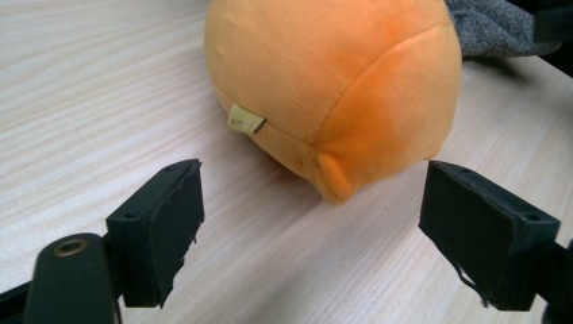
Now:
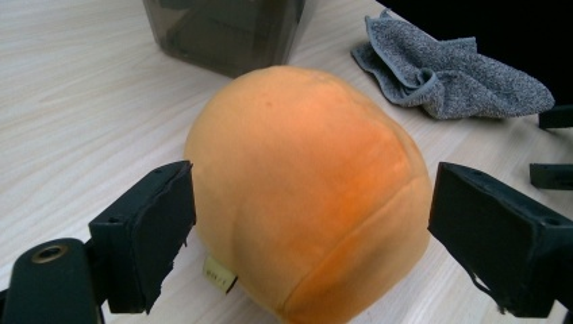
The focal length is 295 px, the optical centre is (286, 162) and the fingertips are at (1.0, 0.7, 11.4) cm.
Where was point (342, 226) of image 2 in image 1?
[385, 38]
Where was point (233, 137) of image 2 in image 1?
out of view
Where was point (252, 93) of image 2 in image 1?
out of view
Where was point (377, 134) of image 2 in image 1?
out of view
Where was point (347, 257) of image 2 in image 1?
[389, 72]
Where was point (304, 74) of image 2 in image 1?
out of view
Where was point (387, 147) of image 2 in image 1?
out of view
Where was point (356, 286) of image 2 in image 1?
[395, 111]
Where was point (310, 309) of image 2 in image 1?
[347, 134]
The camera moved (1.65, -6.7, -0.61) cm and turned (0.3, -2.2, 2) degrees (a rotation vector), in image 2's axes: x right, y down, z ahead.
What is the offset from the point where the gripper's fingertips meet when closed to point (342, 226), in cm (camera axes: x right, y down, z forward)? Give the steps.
In image 1: (385, 38)
Lens distortion: small
With the camera's turn undone = (385, 38) rotated by (-0.3, 2.2, -2) degrees = (393, 35)
Disparity in y = 35 - 226 = -191 px
Pixels from centre = 35 - 162 = -127 px
Depth = (focal length * move down - pixels from centre * move ahead) / disparity = (295 * (-6.7) - (-127) * (-0.61)) / (-191) = (-1976.5 - 77.47) / (-191) = -2053.97 / (-191) = 10.8 cm
Right of the camera = (x - centre x) * depth / focal length = (342 - 286) * 10.8 / 295 = 2.1 cm
Down from the camera = (y - centre y) * depth / focal length = (226 - 162) * 10.8 / 295 = 2.3 cm
Offset = (right, down, depth) - fingertips = (2.1, 2.3, 10.8) - (1.0, 0.7, 11.4) = (1.1, 1.6, -0.6) cm
If I closed now, would that point be between the fingertips? maybe
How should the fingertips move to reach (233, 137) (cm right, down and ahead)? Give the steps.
In image 1: out of view, so can't triangulate
Depth by eye ~ 12.8 cm
Right of the camera = (x - centre x) * depth / focal length = (233 - 286) * 12.8 / 295 = -2.3 cm
Down from the camera = (y - centre y) * depth / focal length = (137 - 162) * 12.8 / 295 = -1.1 cm
Offset = (right, down, depth) - fingertips = (-2.3, -1.1, 12.8) - (1.0, 0.7, 11.4) = (-3.3, -1.8, 1.4) cm
If I closed now, would that point be between the fingertips? no
